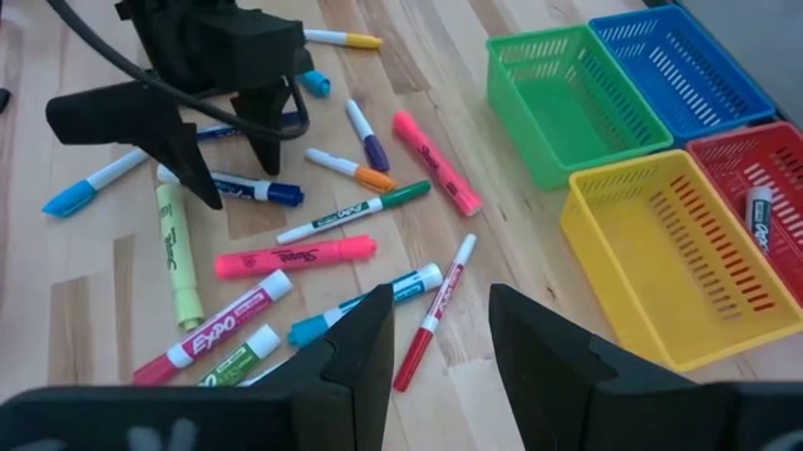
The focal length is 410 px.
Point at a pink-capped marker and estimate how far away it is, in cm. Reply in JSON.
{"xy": [159, 370], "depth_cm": 26.9}
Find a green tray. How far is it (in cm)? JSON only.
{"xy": [579, 118], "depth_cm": 41.4}
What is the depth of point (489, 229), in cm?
35.3
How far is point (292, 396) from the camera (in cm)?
3.7
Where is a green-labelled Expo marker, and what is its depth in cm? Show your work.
Pixel: (389, 201)
Edges: (276, 241), (431, 185)
Size in the image = √((431 − 276)² + (241 − 185)²) = 165 px
Physical size ≈ 13.8 cm
Distance from the camera = focal length × physical size ÷ size in the image = 410 × 13.8 ÷ 165 = 34.3 cm
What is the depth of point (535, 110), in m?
0.413
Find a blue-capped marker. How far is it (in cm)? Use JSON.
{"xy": [257, 189], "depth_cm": 33.9}
